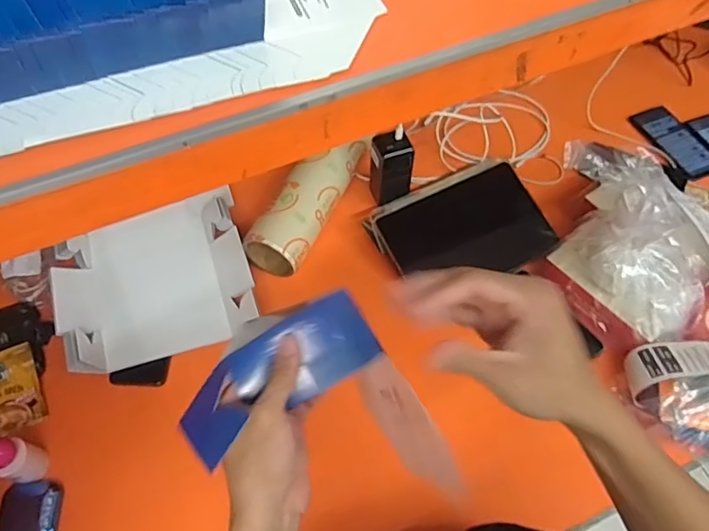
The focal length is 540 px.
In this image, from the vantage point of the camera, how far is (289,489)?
14.48 inches

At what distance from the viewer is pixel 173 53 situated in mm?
453

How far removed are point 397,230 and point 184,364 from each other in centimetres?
46.1

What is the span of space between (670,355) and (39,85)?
0.743 meters

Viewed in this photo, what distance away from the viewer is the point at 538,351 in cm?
33.5

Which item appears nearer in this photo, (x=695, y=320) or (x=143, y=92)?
(x=143, y=92)

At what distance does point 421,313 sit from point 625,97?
36.04 inches

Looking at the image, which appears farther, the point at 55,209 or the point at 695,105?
the point at 695,105

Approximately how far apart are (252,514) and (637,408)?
21.56 inches

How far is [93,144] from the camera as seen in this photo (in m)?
0.429

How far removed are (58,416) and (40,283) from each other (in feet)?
0.667

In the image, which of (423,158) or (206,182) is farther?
(423,158)

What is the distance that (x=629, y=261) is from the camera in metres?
0.699

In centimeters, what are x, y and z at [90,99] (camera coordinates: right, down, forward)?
(-22.2, -14.0, 44.2)

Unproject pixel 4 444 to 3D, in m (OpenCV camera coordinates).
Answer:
(-0.416, 0.213, 0.623)

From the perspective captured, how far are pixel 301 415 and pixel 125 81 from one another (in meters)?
0.317

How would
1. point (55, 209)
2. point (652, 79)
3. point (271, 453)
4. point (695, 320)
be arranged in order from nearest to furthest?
point (271, 453) < point (55, 209) < point (695, 320) < point (652, 79)

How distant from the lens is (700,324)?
74.7 cm

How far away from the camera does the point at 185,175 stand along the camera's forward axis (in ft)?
1.501

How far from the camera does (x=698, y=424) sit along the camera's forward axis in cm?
65.6

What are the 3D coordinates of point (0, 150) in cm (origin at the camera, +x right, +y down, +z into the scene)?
(-27.9, -9.1, 41.3)

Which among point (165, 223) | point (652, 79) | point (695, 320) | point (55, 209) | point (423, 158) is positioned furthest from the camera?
point (652, 79)

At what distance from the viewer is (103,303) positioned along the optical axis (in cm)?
77.7
